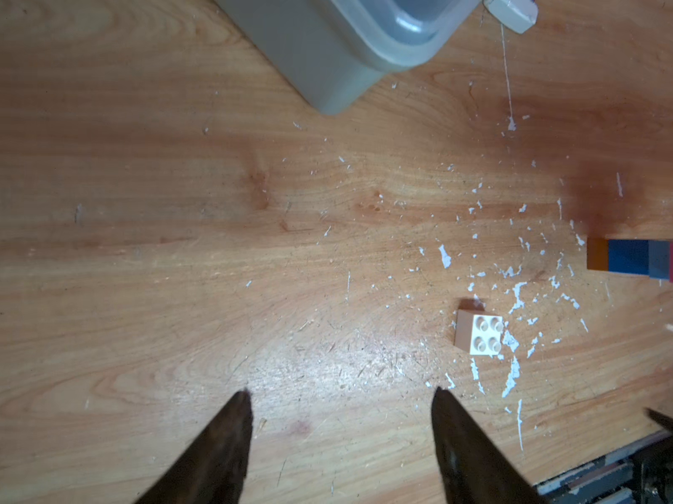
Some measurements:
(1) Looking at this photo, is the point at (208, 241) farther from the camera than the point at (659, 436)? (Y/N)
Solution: N.
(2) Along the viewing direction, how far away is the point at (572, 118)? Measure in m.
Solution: 0.296
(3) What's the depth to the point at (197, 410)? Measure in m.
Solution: 0.192
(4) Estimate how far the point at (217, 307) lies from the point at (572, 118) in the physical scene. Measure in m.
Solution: 0.387
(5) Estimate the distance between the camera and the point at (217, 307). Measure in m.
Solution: 0.193
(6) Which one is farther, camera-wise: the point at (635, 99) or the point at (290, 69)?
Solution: point at (635, 99)
